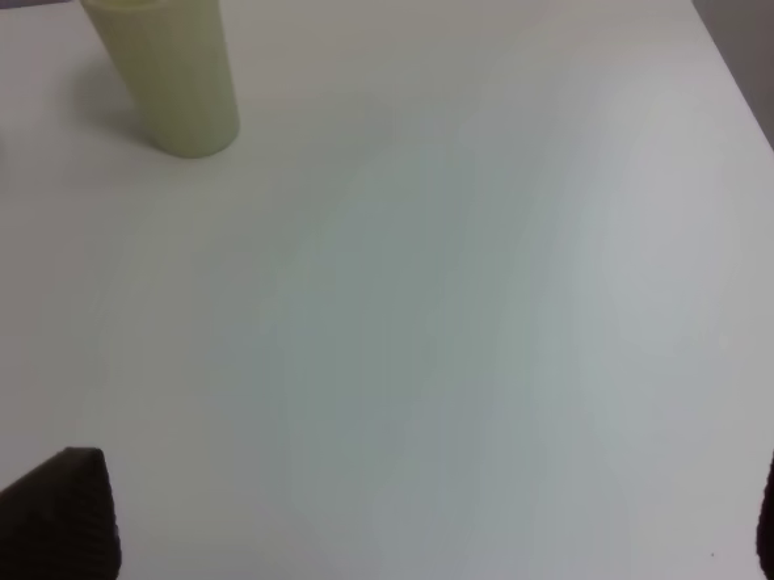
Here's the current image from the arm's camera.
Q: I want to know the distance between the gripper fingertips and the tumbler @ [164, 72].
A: 0.383 metres
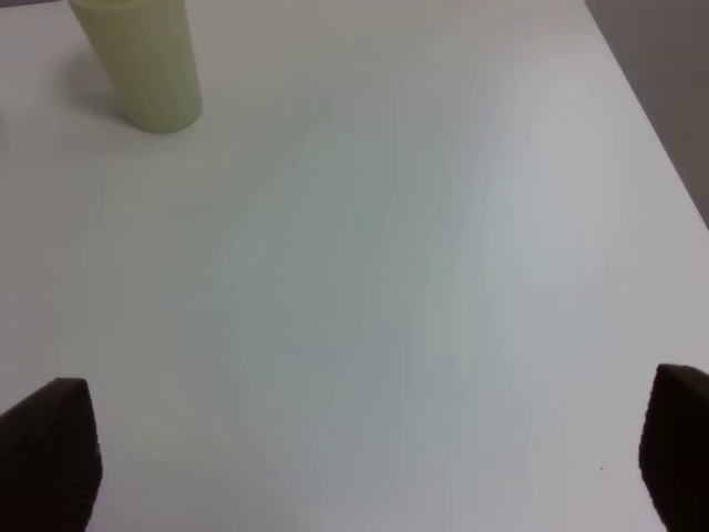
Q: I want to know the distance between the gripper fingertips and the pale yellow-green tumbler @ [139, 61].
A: 0.383 metres
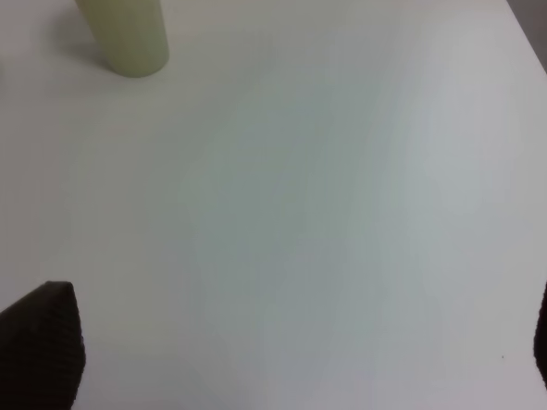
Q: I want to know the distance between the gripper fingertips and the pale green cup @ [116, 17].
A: 0.383 metres
